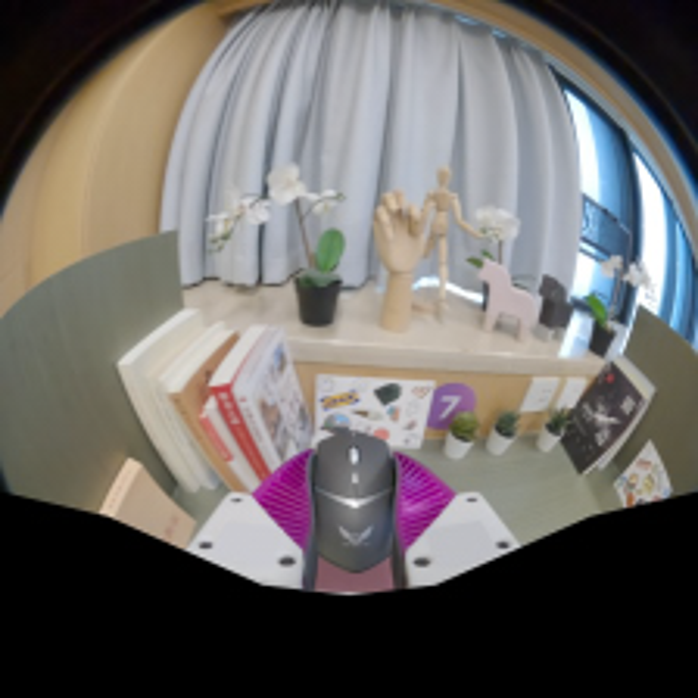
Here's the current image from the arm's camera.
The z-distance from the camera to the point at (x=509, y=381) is 477 millimeters.
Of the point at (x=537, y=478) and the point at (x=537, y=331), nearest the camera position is the point at (x=537, y=478).
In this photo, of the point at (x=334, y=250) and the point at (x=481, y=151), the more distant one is the point at (x=481, y=151).
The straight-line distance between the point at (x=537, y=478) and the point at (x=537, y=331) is 339 millimeters.
